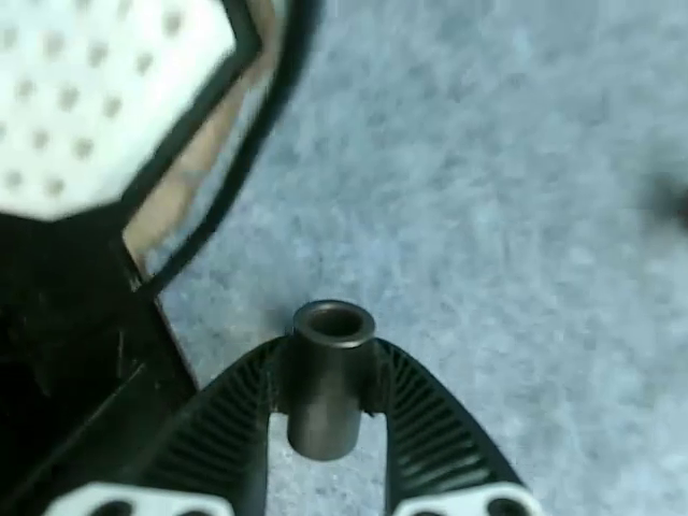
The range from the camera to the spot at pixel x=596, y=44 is 10.5cm.
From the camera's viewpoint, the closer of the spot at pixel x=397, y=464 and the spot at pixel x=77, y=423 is the spot at pixel x=397, y=464.
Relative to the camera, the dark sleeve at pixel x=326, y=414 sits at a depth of 11.2cm.
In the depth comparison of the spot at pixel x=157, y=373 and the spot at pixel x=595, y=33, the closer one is the spot at pixel x=595, y=33.
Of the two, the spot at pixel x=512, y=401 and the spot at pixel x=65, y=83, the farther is the spot at pixel x=512, y=401.
